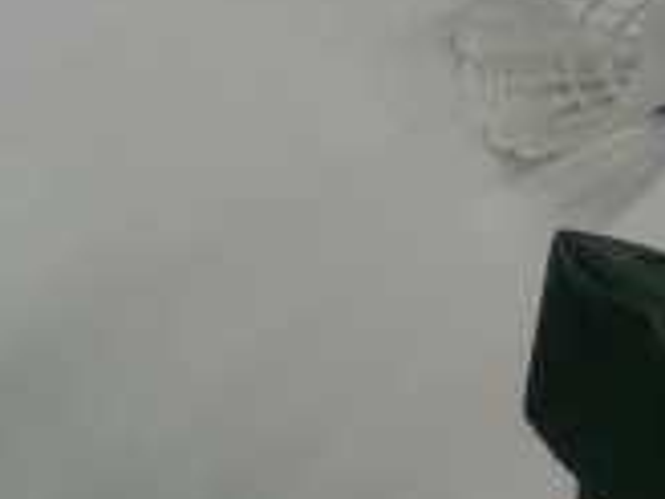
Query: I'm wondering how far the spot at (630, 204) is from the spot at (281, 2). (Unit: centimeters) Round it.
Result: 12
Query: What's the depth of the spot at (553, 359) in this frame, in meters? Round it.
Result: 0.10
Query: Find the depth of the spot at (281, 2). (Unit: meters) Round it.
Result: 0.28
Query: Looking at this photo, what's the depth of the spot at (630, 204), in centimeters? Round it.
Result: 26
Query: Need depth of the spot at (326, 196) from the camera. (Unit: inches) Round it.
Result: 9
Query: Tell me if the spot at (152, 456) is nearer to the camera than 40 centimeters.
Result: Yes.
